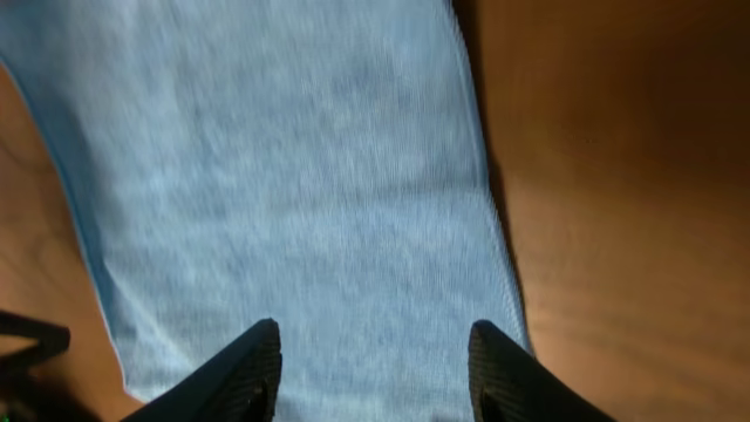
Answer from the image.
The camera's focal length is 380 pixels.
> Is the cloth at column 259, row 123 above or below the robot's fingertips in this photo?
above
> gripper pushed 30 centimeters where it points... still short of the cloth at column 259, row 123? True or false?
false
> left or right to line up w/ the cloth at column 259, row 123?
left
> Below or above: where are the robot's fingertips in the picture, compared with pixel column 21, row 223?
below
